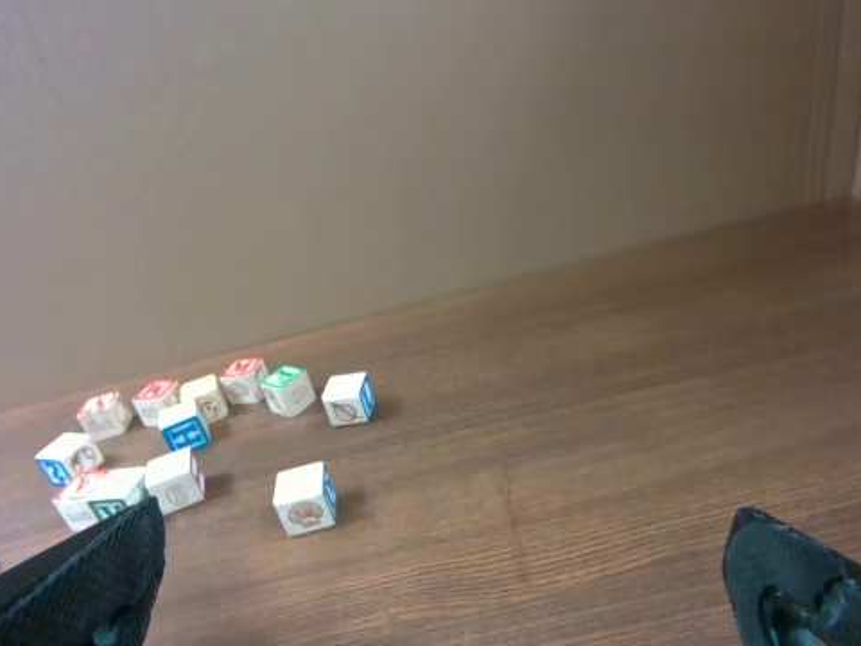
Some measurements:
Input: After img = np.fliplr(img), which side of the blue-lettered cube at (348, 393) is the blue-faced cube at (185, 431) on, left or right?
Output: right
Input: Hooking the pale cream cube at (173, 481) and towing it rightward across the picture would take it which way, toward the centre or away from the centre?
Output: toward the centre
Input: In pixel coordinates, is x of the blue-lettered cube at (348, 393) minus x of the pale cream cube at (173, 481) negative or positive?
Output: positive
